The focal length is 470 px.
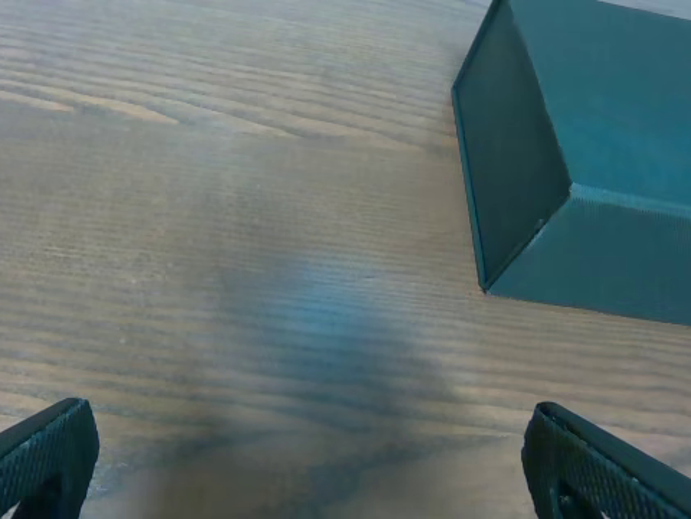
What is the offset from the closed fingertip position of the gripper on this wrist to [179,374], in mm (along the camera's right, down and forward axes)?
(-63, 16, 102)

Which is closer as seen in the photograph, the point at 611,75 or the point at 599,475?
the point at 599,475

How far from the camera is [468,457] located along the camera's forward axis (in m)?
0.207

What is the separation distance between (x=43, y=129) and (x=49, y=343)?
13.8cm

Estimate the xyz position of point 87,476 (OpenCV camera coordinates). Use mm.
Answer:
(-52, 44, 90)

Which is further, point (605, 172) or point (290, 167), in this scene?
point (290, 167)

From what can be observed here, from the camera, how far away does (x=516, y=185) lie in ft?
0.793

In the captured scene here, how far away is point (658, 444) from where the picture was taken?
232mm

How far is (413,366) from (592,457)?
151 mm

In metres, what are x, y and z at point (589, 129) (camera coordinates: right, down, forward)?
(0.111, -0.060, 0.222)

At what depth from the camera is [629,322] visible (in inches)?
10.69

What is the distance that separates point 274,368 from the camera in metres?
0.208

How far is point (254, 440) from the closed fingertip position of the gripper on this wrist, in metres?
0.106

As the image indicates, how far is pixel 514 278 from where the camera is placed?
0.245 meters

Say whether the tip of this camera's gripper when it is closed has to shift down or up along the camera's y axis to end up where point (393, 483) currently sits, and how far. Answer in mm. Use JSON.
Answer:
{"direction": "down", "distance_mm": 58}

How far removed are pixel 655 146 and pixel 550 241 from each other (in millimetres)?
66

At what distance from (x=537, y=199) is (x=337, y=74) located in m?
0.192

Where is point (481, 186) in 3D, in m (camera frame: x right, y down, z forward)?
(0.079, -0.043, 0.283)

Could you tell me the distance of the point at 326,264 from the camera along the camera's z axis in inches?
9.72

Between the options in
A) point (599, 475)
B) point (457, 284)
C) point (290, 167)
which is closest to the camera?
point (599, 475)

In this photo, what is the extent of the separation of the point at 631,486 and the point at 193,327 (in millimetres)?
180

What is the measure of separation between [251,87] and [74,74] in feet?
0.374

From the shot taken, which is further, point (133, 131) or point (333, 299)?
point (133, 131)

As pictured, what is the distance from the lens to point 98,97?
0.280 m

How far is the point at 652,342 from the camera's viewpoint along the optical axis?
0.267 metres

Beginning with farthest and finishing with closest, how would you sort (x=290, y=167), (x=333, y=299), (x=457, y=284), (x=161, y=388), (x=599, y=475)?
(x=290, y=167) > (x=457, y=284) > (x=333, y=299) > (x=161, y=388) > (x=599, y=475)

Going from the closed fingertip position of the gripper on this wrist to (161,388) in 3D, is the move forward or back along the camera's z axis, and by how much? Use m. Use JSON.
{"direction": "forward", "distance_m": 0.097}
